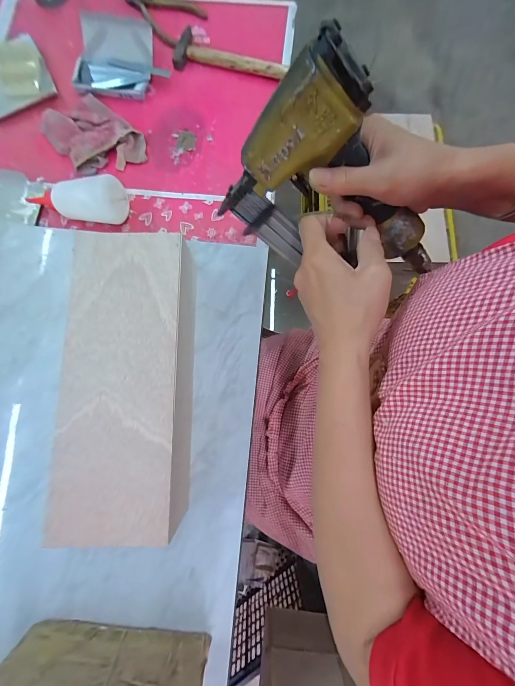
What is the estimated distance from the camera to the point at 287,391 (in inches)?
18.19

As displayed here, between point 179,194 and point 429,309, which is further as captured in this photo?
point 179,194

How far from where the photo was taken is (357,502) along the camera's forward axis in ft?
0.693

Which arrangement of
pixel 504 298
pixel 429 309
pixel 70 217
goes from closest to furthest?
1. pixel 504 298
2. pixel 429 309
3. pixel 70 217

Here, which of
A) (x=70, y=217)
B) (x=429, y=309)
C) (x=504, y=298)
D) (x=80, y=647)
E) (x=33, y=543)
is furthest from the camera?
(x=70, y=217)

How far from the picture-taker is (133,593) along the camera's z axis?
34.9 centimetres

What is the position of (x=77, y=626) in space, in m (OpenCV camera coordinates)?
(-0.216, 0.340, 0.337)

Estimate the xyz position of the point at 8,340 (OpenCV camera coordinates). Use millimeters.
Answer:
(-357, -3, 405)

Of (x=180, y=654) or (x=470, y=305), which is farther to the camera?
(x=180, y=654)

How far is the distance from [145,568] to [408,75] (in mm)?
1992

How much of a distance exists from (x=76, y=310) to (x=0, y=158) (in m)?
0.403

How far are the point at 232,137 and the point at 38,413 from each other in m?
0.521

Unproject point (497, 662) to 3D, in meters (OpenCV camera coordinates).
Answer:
(0.109, 0.145, 0.128)

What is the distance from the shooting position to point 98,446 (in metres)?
0.294

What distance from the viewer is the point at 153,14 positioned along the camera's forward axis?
1.730 ft

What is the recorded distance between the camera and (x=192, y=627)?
1.140 feet

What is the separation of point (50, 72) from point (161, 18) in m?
0.230

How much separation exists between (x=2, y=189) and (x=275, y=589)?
4.036 feet

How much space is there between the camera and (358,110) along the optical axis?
0.210m

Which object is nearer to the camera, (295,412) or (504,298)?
(504,298)

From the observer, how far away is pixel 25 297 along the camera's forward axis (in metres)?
0.417

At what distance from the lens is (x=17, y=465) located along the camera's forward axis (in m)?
0.380

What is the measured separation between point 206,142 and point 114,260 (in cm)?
29.7
